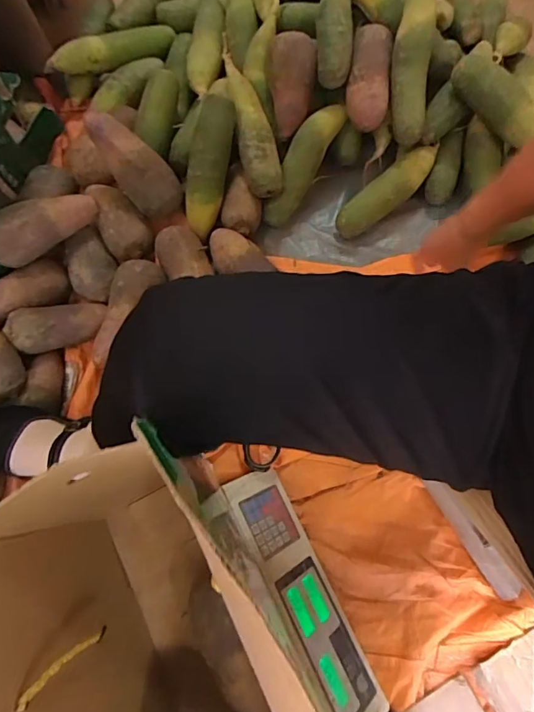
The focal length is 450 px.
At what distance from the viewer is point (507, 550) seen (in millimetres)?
415

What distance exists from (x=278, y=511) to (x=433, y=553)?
0.717 ft

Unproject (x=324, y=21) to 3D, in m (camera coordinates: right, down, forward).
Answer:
(0.085, -0.486, 0.659)

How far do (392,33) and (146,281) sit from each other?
0.526 meters

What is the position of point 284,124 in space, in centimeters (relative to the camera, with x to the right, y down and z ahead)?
(2.8, -35.8, 70.3)

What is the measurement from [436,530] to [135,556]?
397mm

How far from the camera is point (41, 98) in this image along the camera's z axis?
0.846 m

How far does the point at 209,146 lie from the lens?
66.4 cm

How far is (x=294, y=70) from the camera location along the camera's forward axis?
0.673 meters

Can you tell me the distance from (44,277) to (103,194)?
159 millimetres

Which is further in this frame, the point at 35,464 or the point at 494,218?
the point at 35,464

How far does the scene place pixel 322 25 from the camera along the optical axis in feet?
2.168

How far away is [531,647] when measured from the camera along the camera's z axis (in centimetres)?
58.4

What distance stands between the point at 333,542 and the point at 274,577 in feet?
0.346

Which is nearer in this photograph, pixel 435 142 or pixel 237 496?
pixel 237 496

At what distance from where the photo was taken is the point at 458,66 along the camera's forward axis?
65.3 cm

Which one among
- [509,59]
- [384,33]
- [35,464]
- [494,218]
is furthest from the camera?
[509,59]

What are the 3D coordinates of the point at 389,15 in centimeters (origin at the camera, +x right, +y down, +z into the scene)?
(18.7, -51.4, 67.9)

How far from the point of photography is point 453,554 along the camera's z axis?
0.607 metres

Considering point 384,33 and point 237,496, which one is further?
point 384,33

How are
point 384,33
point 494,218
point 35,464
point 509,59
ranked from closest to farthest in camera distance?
point 494,218, point 35,464, point 384,33, point 509,59

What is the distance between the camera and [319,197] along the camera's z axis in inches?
31.21

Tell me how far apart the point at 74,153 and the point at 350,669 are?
84.9 centimetres
